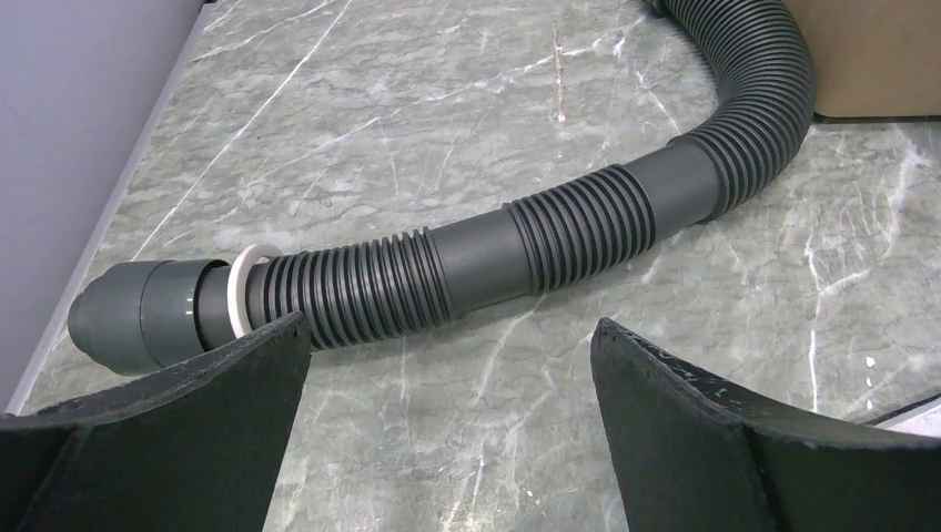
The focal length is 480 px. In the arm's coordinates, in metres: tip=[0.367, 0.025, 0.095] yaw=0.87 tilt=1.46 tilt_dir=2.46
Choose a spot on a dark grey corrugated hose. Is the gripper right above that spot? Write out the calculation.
Dark grey corrugated hose: pixel (381, 288)
Going straight down, the gripper lands at: (471, 404)
Offset right in the picture ≈ -0.036 m
Offset up in the picture ≈ 0.036 m
Picture right, in the arm's axes = (cos(yaw), sin(yaw)) = (cos(0.87), sin(0.87)) = (0.645, 0.764)
Picture up, in the arm's axes = (-sin(yaw), cos(yaw)) = (-0.764, 0.645)
Move = offset right * picture right + offset up * picture up = -0.036 * (0.645, 0.764) + 0.036 * (-0.764, 0.645) = (-0.051, -0.004) m
Target = tip + move = (0.367, 0.025) + (-0.051, -0.004) = (0.316, 0.021) m
Distance to move = sqrt((-0.051)^2 + (-0.004)^2) = 0.051 m
Lined up (within 0.02 m)? 0.051 >= 0.02, so no
